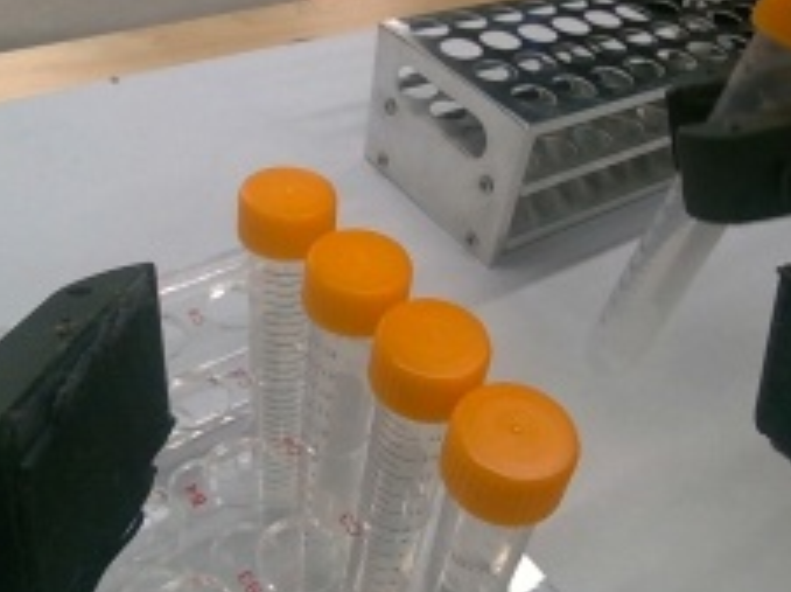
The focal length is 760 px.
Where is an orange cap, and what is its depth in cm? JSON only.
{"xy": [512, 446], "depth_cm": 11.6}
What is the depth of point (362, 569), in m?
0.154
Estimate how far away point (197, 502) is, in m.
0.162
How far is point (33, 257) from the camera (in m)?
0.316
